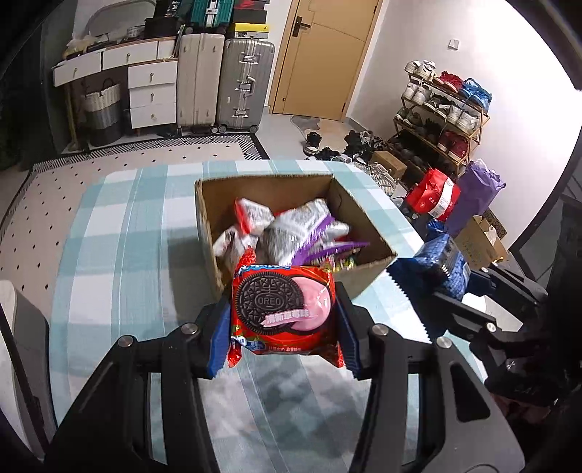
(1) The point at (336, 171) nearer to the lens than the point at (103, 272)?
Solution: No.
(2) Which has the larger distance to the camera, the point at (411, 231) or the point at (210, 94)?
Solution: The point at (210, 94).
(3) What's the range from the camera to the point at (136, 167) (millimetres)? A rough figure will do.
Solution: About 1078 millimeters.
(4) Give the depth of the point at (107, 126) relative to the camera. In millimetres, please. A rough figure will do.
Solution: About 1101 millimeters.
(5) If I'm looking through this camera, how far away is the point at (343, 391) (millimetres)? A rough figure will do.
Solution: About 214 millimeters.
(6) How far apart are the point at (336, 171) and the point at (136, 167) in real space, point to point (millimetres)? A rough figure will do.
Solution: About 1154 millimeters.
